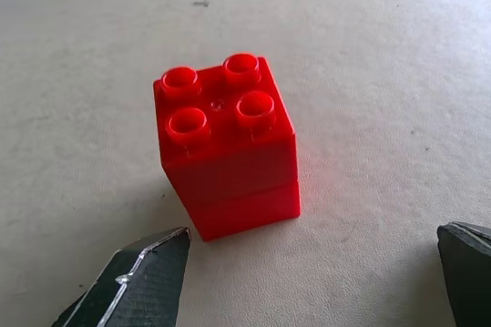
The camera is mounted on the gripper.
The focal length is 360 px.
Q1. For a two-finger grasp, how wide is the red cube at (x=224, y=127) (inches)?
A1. 1.2 in

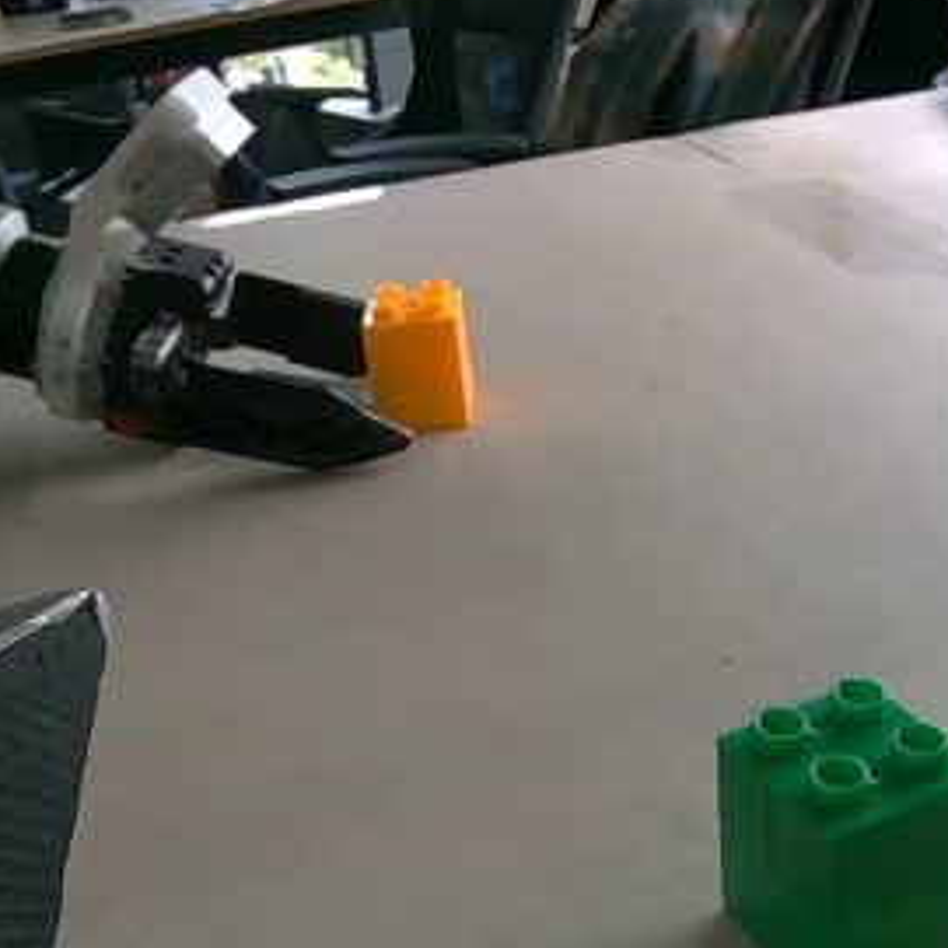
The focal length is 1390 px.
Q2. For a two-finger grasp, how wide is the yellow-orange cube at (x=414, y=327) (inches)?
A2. 1.2 in

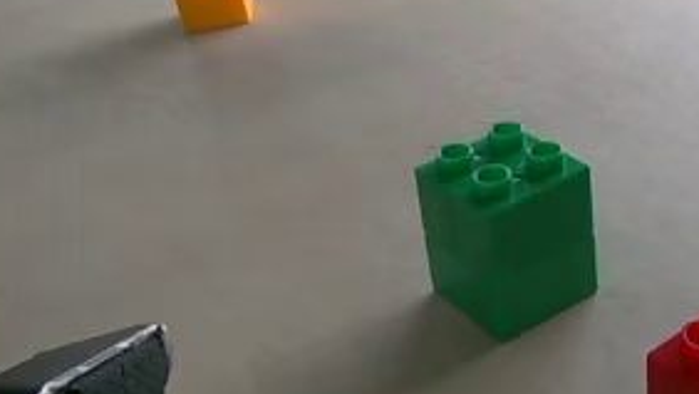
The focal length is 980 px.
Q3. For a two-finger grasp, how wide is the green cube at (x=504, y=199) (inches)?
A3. 1.5 in

